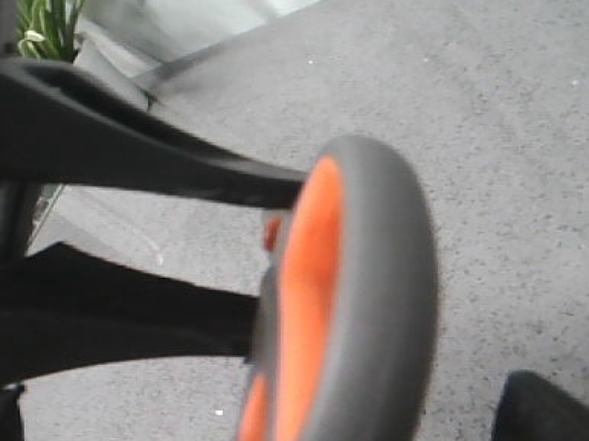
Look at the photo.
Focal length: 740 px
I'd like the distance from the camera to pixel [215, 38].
about 102.7 cm
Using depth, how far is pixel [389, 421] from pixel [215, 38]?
about 99.6 cm
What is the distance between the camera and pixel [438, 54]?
about 61.3 cm
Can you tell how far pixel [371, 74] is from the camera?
about 67.3 cm
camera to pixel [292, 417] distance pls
about 8.4 cm
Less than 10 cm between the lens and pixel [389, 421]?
yes
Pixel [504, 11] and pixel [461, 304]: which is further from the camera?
pixel [504, 11]
